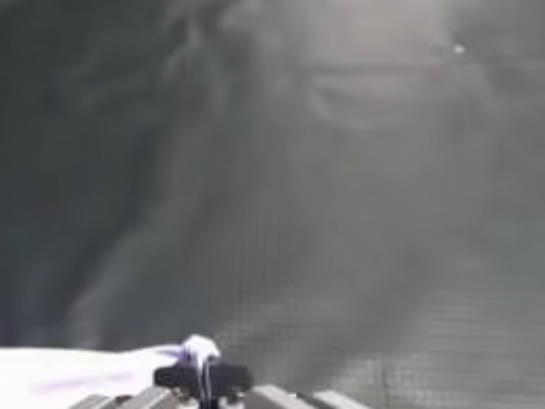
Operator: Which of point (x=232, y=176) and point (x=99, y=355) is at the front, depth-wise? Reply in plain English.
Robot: Point (x=99, y=355), by the look of it.
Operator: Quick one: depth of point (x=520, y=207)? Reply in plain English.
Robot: Roughly 29.0 cm from the viewpoint.
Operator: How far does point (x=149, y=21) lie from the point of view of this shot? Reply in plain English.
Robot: 40.9 cm, roughly.
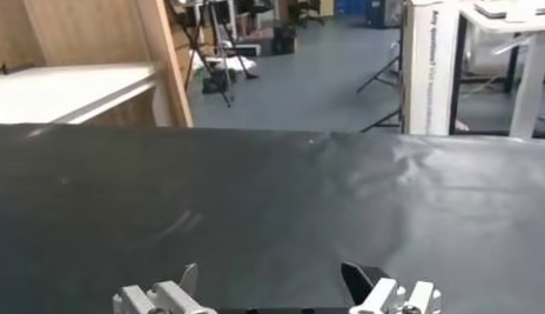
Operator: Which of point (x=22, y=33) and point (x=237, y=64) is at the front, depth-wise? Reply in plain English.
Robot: Point (x=22, y=33), by the look of it.
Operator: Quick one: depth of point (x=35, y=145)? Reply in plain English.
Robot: Roughly 66.9 cm from the viewpoint.
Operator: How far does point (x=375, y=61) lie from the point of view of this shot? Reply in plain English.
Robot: 420.3 cm, roughly.
